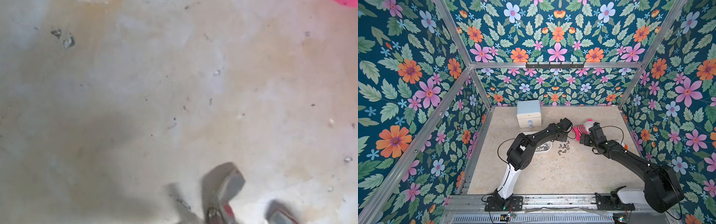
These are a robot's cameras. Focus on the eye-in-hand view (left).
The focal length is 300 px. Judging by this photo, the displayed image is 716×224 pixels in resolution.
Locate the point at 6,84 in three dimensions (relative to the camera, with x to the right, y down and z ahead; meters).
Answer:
(-0.073, -0.011, 0.122)

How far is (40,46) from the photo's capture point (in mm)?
123

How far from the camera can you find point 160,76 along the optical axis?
0.128 metres

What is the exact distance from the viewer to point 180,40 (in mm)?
129

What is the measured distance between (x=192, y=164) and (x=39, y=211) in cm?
6.8

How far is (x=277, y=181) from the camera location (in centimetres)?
13.5

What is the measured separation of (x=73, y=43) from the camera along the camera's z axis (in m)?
0.124

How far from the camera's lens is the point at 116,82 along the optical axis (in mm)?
126

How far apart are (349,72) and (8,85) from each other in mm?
149

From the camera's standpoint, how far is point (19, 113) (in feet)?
0.402

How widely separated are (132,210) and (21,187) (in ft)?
0.159

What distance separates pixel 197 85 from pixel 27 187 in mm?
83

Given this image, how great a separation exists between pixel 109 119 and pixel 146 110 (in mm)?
16

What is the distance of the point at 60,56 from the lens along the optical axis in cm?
12.4

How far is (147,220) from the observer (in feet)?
0.424

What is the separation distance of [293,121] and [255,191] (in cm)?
3.3

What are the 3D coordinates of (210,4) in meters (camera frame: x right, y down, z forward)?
(0.013, -0.044, 0.129)

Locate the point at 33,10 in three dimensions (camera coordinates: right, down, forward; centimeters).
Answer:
(-6.2, -4.0, 12.2)
